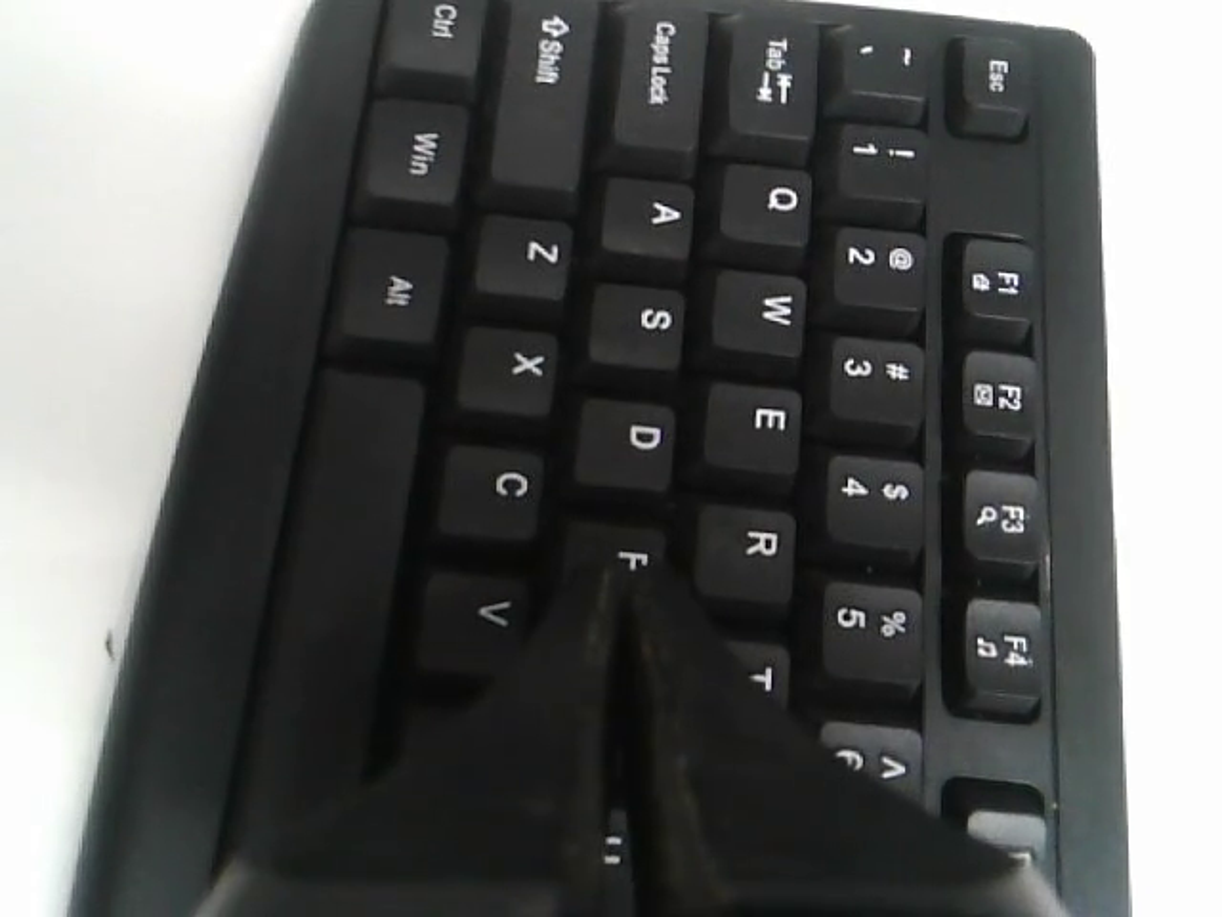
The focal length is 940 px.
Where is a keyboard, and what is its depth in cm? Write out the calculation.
Pixel: (715, 287)
Opposite edges: (176, 458), (1108, 458)
Size in pixels = 1108 - 176 = 932 px
Physical size ≈ 14.6 cm
Depth = focal length * physical size / size in pixels = 940 * 14.6 / 932 = 14.7 cm
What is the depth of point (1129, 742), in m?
0.158
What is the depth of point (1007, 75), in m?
0.165
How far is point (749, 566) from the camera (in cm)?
13.9
